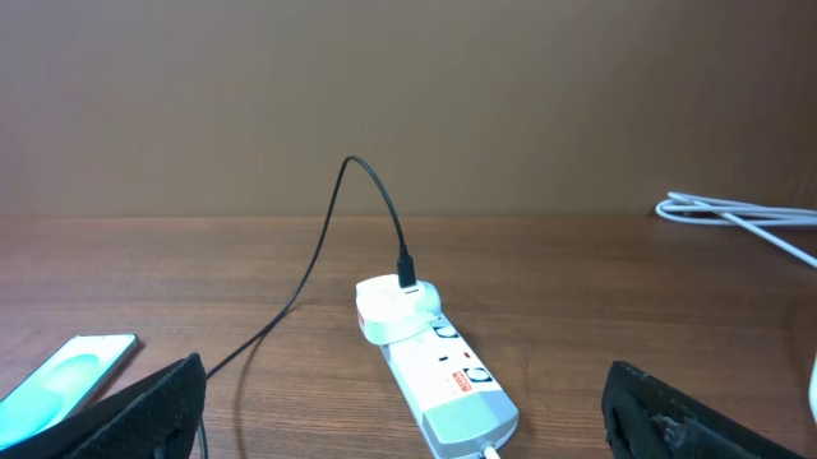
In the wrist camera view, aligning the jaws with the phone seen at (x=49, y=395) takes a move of 11 inches to the left and 7 inches down.
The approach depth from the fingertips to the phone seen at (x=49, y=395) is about 7 inches.
